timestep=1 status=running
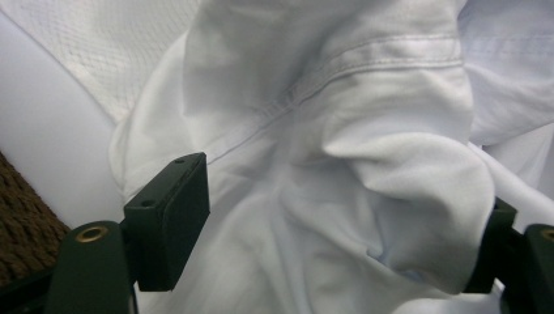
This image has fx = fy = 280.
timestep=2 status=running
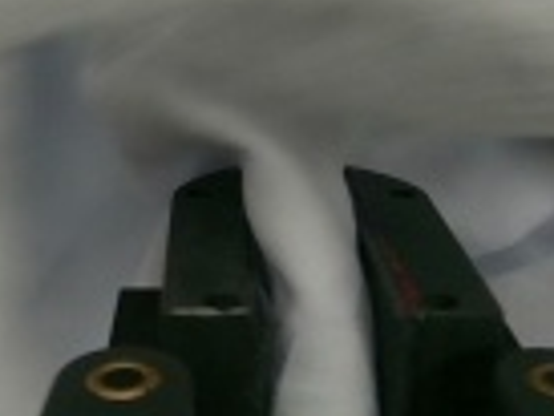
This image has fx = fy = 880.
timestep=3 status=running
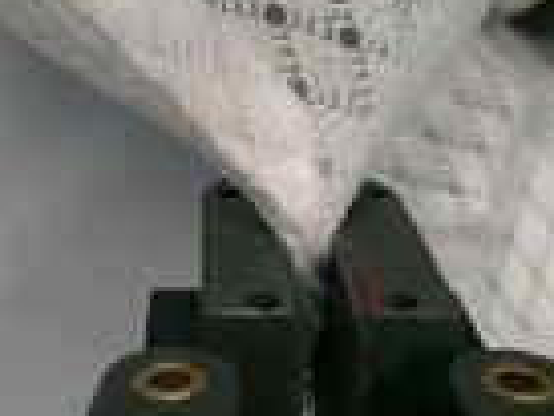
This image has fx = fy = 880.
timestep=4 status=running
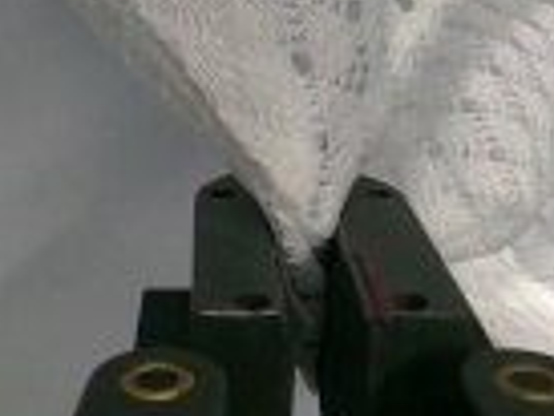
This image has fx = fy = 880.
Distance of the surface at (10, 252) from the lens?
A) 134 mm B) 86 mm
A) 134 mm
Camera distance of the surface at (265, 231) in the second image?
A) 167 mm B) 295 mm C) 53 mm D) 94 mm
D) 94 mm
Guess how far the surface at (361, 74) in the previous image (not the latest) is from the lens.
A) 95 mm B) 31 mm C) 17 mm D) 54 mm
A) 95 mm
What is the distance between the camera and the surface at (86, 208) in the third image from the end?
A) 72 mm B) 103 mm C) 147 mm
C) 147 mm
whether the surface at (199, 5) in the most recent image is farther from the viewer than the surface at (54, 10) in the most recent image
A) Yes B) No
B) No
